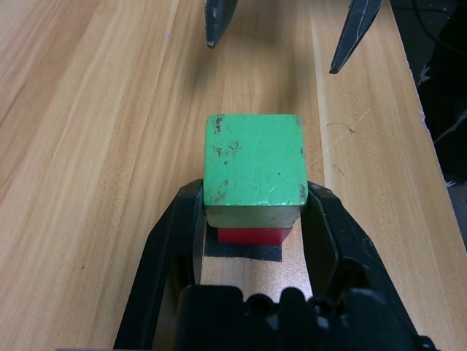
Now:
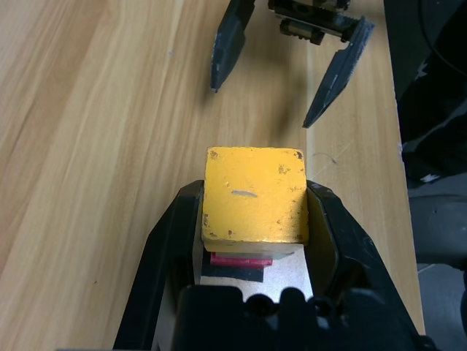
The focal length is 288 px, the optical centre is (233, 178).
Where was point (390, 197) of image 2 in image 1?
[418, 164]
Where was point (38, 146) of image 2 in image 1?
[26, 125]
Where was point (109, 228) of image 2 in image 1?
[102, 206]
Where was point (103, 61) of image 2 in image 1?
[100, 44]
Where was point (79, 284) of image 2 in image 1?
[64, 268]
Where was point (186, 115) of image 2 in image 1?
[187, 91]
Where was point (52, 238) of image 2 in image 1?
[37, 218]
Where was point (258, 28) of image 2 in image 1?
[259, 10]
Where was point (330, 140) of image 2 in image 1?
[345, 109]
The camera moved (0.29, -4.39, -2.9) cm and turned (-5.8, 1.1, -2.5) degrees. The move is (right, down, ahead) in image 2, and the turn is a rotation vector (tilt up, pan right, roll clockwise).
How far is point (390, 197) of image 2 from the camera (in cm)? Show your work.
In image 1: (418, 164)
Lens distortion: small
With the camera's turn undone = (418, 164) rotated by (5.8, -1.1, 2.5) degrees = (413, 143)
Disparity in y = 143 - 197 = -54 px
Pixels from centre = 143 - 178 = -35 px
Depth = (focal length * move down - pixels from centre * move ahead) / disparity = (288 * (-4.39) - (-35) * (-2.9)) / (-54) = (-1264.32 - 101.5) / (-54) = -1365.82 / (-54) = 25.3 cm
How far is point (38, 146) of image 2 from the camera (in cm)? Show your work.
In image 1: (26, 125)
Lens distortion: small
With the camera's turn undone = (26, 125) rotated by (5.8, -1.1, 2.5) degrees = (15, 84)
Disparity in y = 84 - 146 = -62 px
Pixels from centre = 84 - 178 = -94 px
Depth = (focal length * move down - pixels from centre * move ahead) / disparity = (288 * (-4.39) - (-94) * (-2.9)) / (-62) = (-1264.32 - 272.6) / (-62) = -1536.92 / (-62) = 24.8 cm
